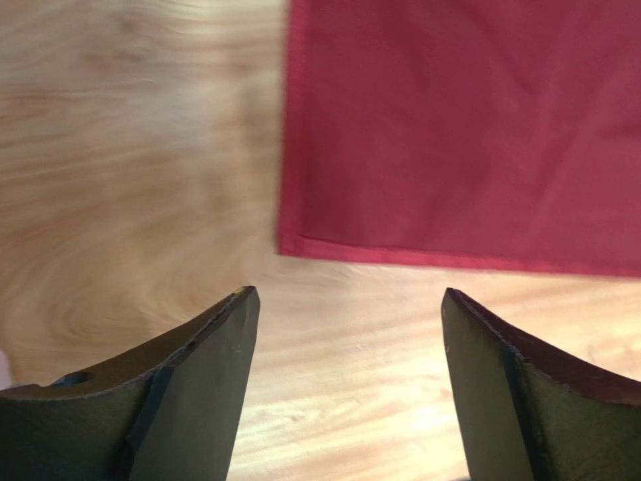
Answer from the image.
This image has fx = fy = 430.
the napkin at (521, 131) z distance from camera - 7.8 inches
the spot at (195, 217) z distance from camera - 7.7 inches
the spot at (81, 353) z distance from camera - 8.3 inches
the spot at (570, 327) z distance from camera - 9.4 inches
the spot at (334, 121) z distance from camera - 7.4 inches
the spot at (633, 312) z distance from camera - 9.5 inches
